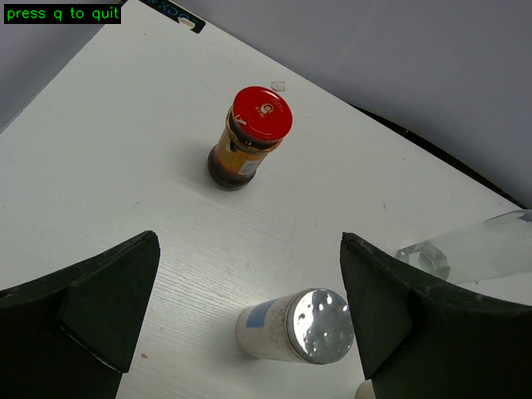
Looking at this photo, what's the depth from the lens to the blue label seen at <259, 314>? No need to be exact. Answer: Measured from the camera, the blue label seen at <259, 314> is 0.32 m away.
